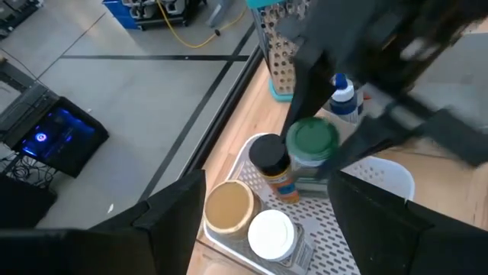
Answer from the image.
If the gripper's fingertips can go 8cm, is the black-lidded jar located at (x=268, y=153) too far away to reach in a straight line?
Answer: yes
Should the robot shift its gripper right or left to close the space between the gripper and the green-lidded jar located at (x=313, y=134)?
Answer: right
